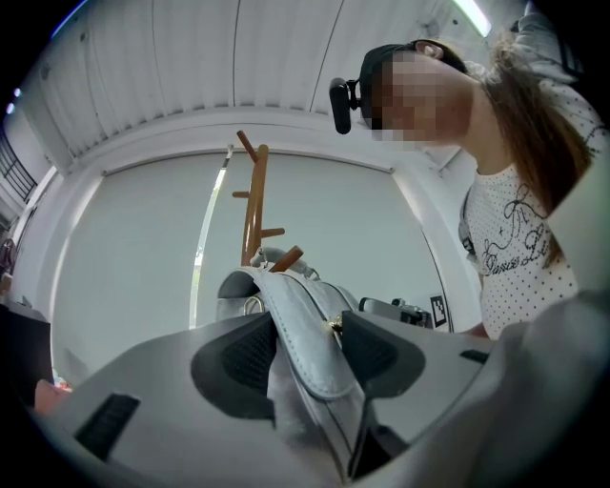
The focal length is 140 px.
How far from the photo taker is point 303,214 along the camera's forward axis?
908 millimetres

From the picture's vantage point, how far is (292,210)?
2.972 feet

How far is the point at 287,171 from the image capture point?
1.085m

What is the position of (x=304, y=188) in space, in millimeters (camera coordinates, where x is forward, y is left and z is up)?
(1029, 16, 408)

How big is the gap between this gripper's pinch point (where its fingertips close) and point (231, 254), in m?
0.702

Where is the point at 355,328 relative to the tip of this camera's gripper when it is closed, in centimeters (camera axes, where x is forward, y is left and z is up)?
(-3.3, -2.1, 0.2)

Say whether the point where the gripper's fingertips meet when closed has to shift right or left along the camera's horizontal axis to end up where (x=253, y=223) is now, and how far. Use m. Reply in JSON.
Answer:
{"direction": "left", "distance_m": 0.106}

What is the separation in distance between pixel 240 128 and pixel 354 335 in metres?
1.530

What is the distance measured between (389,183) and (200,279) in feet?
5.966

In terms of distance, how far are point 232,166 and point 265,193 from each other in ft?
1.366

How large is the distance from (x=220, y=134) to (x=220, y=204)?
2.492ft

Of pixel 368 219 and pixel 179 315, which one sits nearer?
pixel 179 315

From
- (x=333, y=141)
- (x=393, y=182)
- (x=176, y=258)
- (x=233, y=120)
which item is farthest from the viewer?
(x=393, y=182)

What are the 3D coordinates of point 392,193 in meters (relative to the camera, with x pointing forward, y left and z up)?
(1.304, -0.874, 0.513)

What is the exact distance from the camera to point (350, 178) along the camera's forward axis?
4.020 ft

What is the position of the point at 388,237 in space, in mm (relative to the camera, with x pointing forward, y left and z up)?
(996, -613, 40)

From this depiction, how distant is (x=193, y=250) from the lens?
2.132 ft

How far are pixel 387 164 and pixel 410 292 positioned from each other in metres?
1.421

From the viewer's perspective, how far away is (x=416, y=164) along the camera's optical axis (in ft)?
4.600

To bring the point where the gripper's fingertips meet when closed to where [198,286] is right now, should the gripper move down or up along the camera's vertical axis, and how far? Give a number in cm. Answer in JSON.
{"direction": "down", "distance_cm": 15.5}

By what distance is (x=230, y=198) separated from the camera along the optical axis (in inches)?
33.28

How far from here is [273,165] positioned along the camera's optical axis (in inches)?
42.65

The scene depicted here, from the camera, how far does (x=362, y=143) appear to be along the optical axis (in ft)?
4.194

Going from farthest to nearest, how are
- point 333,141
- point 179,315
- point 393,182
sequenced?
point 393,182 > point 333,141 > point 179,315

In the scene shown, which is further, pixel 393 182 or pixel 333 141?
pixel 393 182

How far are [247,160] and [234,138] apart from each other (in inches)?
10.68

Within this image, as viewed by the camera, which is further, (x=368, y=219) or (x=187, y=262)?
(x=368, y=219)
